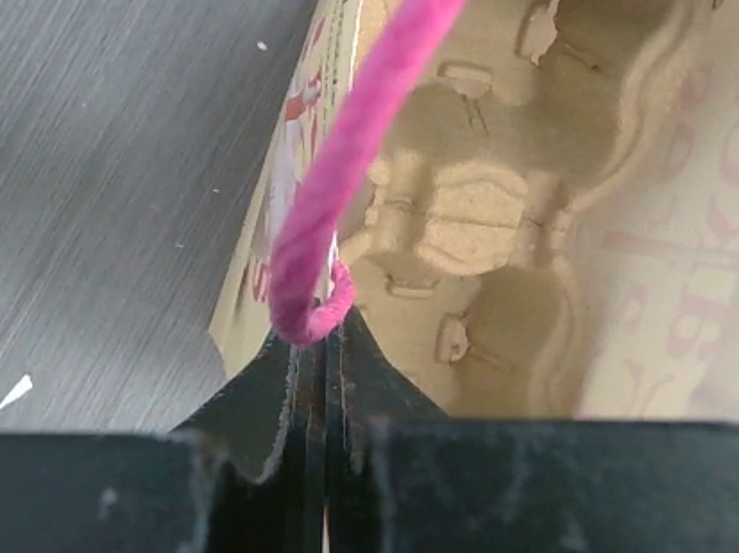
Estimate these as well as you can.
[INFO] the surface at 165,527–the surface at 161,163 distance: 34.7 centimeters
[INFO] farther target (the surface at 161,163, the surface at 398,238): The surface at 161,163
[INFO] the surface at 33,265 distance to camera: 34.4 centimeters
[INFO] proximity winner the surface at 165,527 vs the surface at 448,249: The surface at 165,527
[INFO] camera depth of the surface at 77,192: 34.5 centimeters
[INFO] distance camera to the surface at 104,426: 36.8 centimeters
